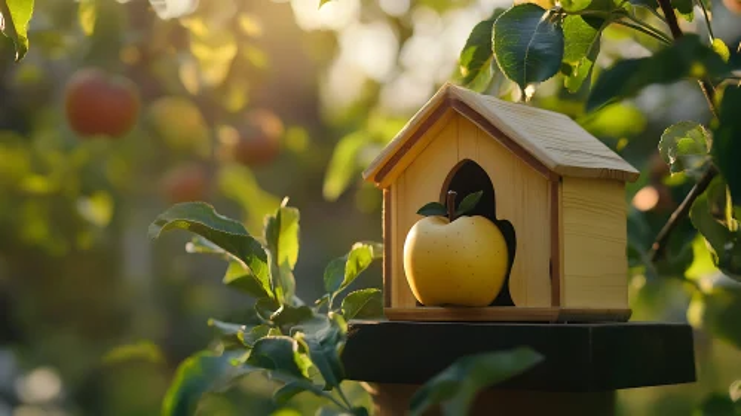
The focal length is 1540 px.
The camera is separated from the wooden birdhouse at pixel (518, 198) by 1.05 metres.
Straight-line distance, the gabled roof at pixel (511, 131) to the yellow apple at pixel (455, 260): 0.09 metres.
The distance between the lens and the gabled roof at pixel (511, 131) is 1.03 metres.
